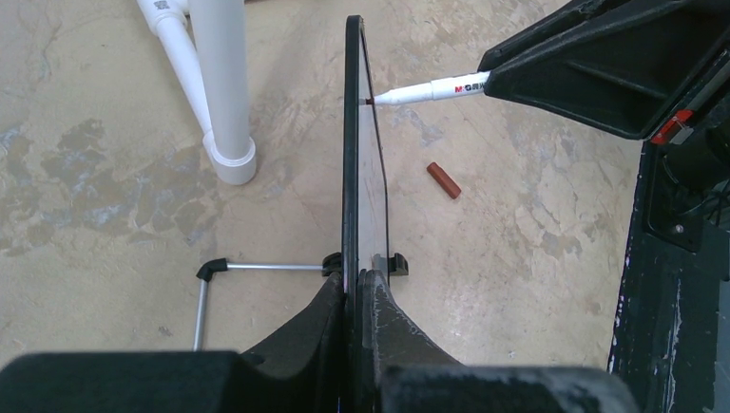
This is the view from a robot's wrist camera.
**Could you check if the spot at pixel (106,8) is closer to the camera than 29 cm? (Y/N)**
N.

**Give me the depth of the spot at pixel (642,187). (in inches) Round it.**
Roughly 18 in.

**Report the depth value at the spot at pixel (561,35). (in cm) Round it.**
Roughly 17 cm.

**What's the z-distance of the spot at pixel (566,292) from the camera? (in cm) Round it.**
Roughly 39 cm.

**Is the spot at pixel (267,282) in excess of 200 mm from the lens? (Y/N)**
Y.

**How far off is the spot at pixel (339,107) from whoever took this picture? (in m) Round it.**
Roughly 0.41 m.

